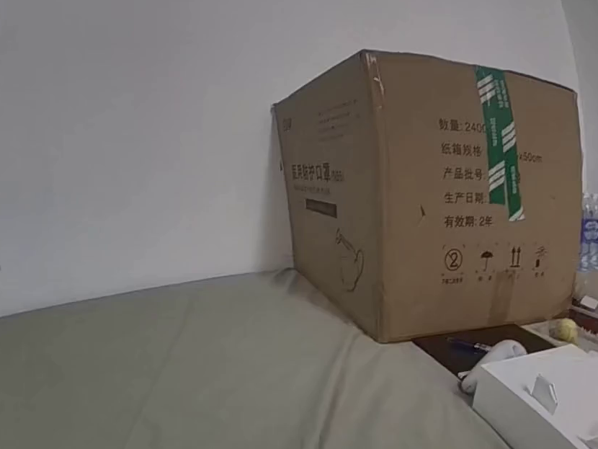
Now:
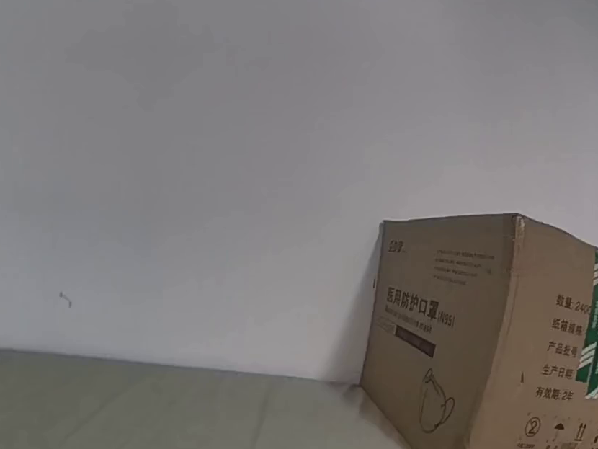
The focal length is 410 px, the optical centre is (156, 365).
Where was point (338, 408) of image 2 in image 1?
[266, 292]
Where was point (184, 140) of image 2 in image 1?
[58, 86]
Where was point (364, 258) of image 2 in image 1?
[263, 144]
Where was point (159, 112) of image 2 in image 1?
[28, 69]
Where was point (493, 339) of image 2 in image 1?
[376, 178]
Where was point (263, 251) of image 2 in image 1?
[160, 165]
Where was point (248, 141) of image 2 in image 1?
[118, 68]
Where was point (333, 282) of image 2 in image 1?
[238, 176]
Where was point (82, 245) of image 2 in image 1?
out of view
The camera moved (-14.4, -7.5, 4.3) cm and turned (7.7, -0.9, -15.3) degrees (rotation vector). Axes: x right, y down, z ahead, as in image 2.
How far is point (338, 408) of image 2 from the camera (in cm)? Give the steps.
Same point in image 1: (266, 292)
Lens distortion: too large to triangulate
Depth: about 97.0 cm
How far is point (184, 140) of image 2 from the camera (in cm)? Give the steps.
Same point in image 1: (58, 86)
Lens distortion: too large to triangulate
Depth: about 105.8 cm
